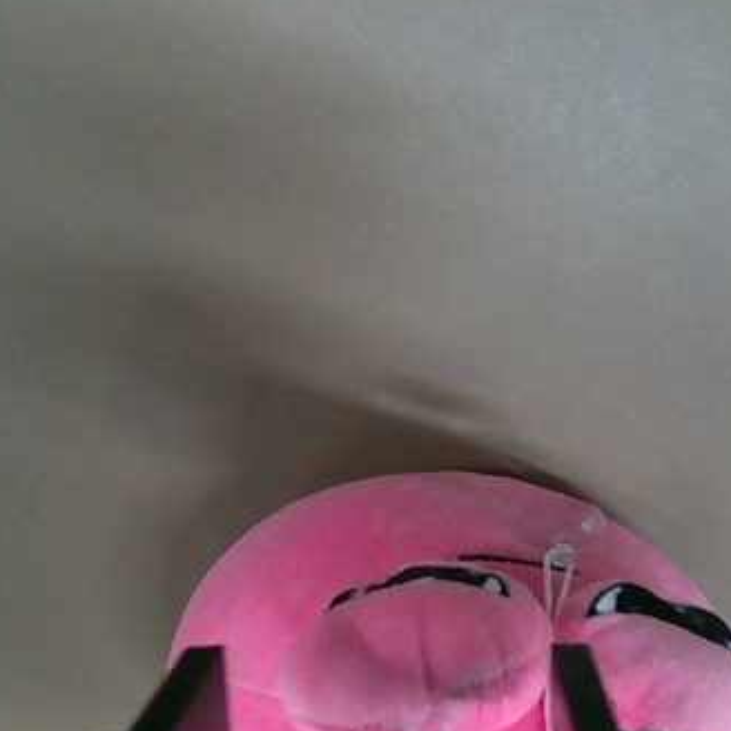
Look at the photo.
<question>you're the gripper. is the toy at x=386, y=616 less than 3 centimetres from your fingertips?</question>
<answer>yes</answer>
